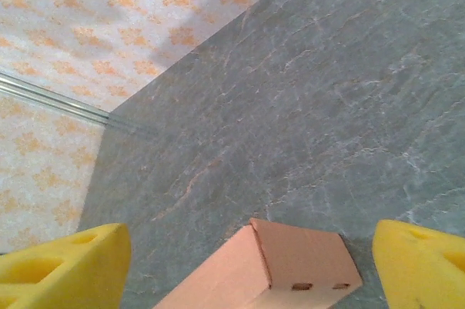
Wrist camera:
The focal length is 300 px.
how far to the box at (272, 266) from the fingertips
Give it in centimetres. The gap is 9.0 cm.
